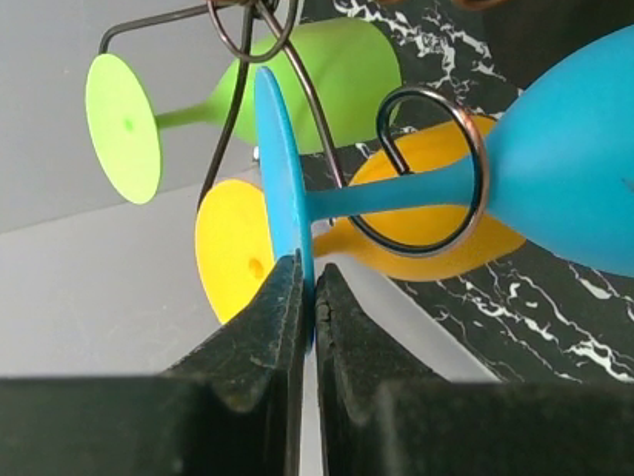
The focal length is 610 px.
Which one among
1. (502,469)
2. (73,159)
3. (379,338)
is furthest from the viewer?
(73,159)

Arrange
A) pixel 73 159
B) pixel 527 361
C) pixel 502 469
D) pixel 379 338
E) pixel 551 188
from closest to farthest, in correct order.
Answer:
pixel 502 469 → pixel 379 338 → pixel 551 188 → pixel 527 361 → pixel 73 159

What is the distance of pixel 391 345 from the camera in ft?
0.303

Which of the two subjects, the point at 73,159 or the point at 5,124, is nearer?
the point at 5,124

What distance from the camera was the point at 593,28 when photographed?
41.9 centimetres

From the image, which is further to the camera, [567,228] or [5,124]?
[5,124]

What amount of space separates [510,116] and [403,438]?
150 mm

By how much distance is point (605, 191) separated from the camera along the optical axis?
0.150m

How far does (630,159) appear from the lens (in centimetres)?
14.6

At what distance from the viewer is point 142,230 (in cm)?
70.3

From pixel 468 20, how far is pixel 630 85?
39.8cm

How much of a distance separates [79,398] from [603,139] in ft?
0.479

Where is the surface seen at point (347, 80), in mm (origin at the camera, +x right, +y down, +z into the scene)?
(18, -95, 361)

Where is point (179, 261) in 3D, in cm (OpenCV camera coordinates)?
(-15.4, 2.5, 67.9)

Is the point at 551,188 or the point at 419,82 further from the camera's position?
the point at 419,82

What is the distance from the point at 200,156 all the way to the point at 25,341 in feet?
1.028

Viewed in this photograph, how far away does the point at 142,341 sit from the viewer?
589 millimetres

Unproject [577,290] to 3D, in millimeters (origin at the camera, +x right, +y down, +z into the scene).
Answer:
(220, 44, 509)

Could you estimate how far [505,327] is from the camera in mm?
579

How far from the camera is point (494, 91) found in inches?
20.22

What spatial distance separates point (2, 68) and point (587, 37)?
0.503 metres

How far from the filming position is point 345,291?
121mm

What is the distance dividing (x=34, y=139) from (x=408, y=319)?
436mm
